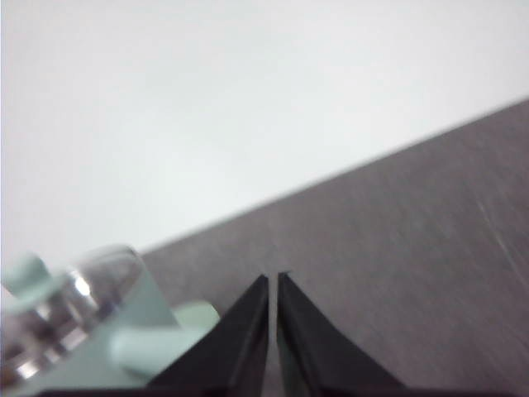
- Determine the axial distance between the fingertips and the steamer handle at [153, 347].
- around 8.6 centimeters
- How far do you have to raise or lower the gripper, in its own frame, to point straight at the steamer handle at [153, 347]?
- 10.6 centimeters down
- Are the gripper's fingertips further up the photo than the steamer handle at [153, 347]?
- yep
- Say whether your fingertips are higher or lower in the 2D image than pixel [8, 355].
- higher
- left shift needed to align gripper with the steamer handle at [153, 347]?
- yep
